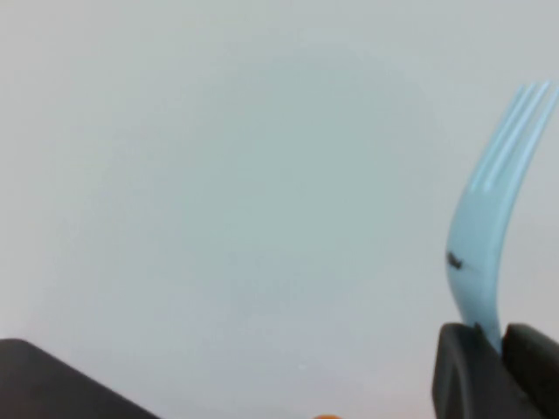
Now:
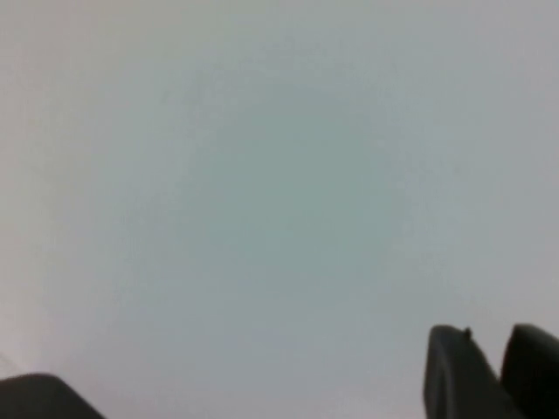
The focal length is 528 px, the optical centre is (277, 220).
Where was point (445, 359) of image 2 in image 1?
on the gripper
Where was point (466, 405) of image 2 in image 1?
on the gripper
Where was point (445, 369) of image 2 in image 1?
on the gripper
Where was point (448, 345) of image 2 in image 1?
on the gripper
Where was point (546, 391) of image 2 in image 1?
on the gripper
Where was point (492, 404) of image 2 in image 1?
on the gripper
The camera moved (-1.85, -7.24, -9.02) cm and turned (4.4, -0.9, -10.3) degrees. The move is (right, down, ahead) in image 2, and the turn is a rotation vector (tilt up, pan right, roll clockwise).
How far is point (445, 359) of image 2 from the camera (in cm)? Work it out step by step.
Same point in image 1: it moves with the camera, so can't triangulate
Estimated depth ≈ 9.9 cm
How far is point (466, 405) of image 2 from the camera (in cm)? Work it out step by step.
Same point in image 1: it moves with the camera, so can't triangulate
Estimated depth ≈ 8.2 cm
